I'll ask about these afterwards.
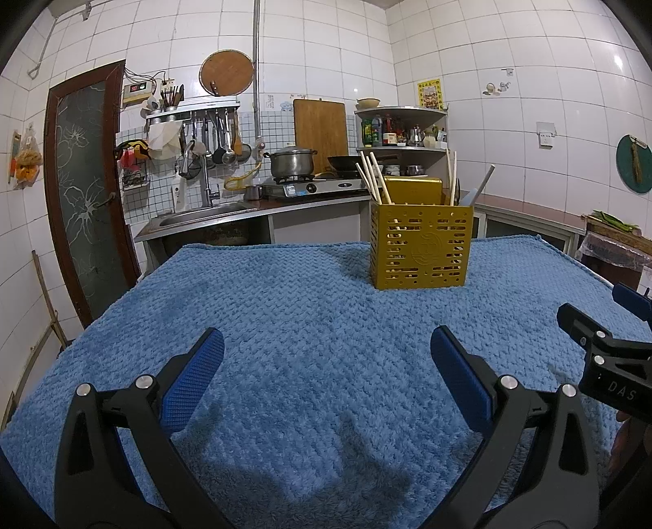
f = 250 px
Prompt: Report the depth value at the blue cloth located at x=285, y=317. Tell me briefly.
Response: About 316 mm from the camera.

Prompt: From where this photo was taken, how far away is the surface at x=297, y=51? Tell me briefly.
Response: Roughly 1388 mm.

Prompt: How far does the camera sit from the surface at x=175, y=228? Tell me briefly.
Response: 898 mm or so.

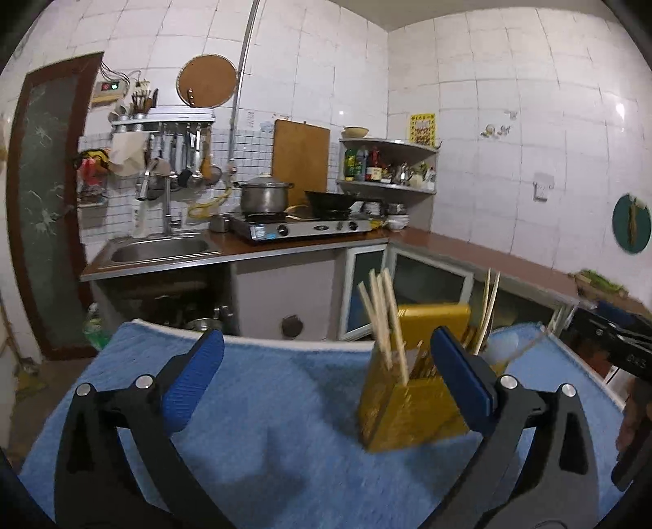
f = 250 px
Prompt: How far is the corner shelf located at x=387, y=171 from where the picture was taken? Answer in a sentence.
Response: It's about 1765 mm away.

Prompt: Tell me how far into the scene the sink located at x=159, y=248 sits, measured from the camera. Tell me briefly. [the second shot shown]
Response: About 927 mm.

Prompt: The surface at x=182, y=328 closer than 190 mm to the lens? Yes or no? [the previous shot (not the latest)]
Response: No.

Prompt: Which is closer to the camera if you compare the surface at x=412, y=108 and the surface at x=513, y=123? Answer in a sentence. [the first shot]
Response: It looks like the surface at x=513, y=123 is nearer.

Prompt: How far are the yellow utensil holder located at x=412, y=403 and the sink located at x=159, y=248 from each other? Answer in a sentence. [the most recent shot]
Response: The distance is about 1099 mm.

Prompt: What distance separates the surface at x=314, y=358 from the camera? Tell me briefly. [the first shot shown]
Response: About 245 mm from the camera.

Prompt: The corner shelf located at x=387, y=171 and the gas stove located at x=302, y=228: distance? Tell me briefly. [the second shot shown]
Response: approx 979 mm

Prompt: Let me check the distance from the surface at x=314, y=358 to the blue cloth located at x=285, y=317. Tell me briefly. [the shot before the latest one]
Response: Around 86 mm, point to point.

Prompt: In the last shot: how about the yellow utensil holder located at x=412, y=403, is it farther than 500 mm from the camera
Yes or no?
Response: No.

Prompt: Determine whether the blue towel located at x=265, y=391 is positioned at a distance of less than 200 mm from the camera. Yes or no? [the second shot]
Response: No.

